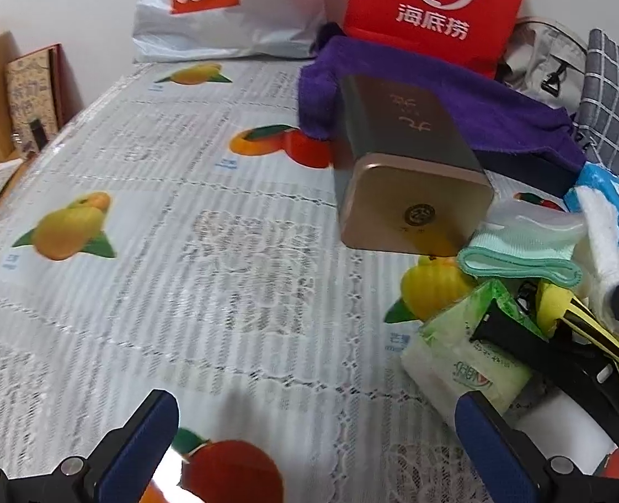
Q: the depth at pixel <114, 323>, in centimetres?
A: ~15.2 centimetres
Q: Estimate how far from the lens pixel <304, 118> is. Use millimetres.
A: ~258 millimetres
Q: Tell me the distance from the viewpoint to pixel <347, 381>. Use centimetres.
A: ~14.9 centimetres
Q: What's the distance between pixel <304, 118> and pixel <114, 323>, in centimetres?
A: ~20.1 centimetres
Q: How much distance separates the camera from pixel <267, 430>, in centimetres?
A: ~13.0 centimetres
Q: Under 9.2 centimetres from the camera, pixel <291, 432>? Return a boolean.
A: false
